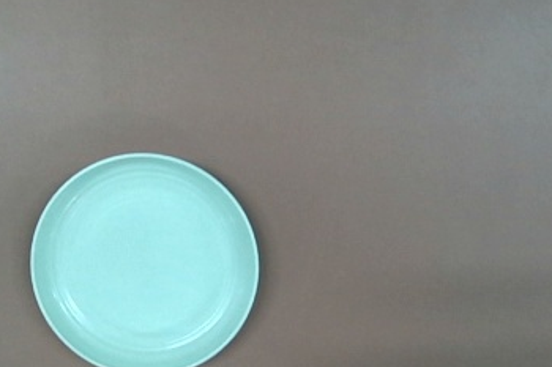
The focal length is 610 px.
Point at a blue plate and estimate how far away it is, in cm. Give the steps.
Pixel: (142, 259)
Endpoints: (64, 184), (224, 345)
Span in pixels = sqrt((224 - 64)^2 + (345 - 184)^2) = 227 px
True span: about 19.8 cm
Distance from the camera = focal length * true span / span in pixels = 610 * 19.8 / 227 = 53.2 cm
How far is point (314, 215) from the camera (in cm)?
54.1
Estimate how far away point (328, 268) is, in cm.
54.9
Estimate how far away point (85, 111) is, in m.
0.535
